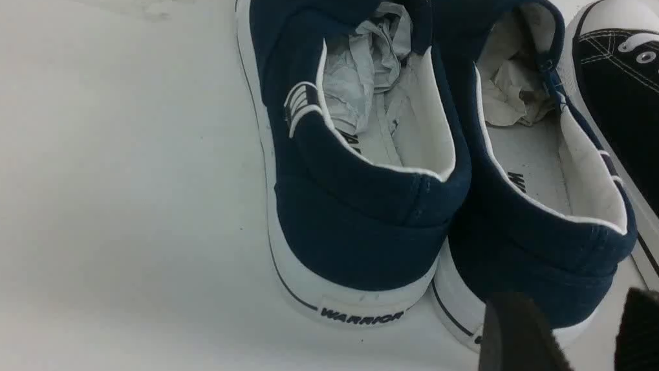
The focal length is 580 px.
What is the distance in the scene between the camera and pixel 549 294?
0.20m

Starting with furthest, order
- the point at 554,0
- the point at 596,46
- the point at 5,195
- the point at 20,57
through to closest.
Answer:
the point at 554,0, the point at 596,46, the point at 20,57, the point at 5,195

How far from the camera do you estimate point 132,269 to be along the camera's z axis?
0.723 ft

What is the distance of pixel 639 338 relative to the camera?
104 mm

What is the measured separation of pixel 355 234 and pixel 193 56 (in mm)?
170

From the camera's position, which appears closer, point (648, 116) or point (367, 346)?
point (367, 346)

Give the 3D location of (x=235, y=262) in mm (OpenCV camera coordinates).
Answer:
(-37, 30, 232)

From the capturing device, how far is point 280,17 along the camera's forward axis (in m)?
0.26

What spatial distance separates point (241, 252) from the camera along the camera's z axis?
0.24 m

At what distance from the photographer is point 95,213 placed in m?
0.23

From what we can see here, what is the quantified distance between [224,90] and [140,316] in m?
0.13

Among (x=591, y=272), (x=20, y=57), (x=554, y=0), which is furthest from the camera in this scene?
(x=554, y=0)

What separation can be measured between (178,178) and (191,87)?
0.06 metres

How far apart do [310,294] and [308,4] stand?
12.1 cm

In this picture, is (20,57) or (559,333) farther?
(20,57)

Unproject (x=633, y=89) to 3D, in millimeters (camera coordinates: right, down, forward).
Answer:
(163, -51, 310)

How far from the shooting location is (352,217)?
186 mm

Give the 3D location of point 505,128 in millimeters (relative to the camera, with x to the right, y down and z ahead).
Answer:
(101, -33, 331)

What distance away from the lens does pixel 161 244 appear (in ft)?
0.76

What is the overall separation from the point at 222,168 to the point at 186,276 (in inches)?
2.32

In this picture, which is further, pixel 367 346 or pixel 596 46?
pixel 596 46

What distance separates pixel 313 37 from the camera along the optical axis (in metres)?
0.24
